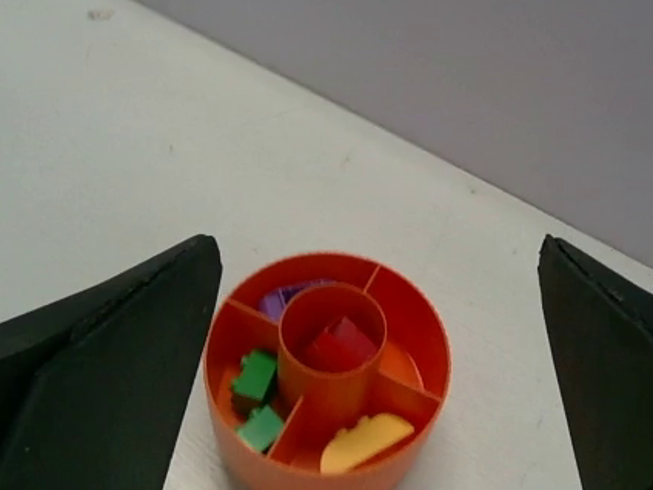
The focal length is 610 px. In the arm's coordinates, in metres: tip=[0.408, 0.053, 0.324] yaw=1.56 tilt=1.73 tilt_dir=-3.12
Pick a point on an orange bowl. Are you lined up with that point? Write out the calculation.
Orange bowl: pixel (305, 486)
Going straight down, the gripper lands: below the picture
Offset right in the picture ≈ -0.010 m
Offset up in the picture ≈ 0.035 m
Picture right, in the arm's axes = (cos(yaw), sin(yaw)) = (cos(1.56), sin(1.56)) = (0.011, 1.000)
Picture up, in the arm's axes = (-sin(yaw), cos(yaw)) = (-1.000, 0.011)
Move = offset right × picture right + offset up × picture up = -0.010 × (0.011, 1.000) + 0.035 × (-1.000, 0.011) = (-0.035, -0.010) m
New position = tip + move = (0.408, 0.053) + (-0.035, -0.010) = (0.373, 0.043) m
Length of the move = √((-0.035)² + (-0.010)²) = 0.036 m
Lined up (within 0.02 m)? 0.036 ≥ 0.02, so no
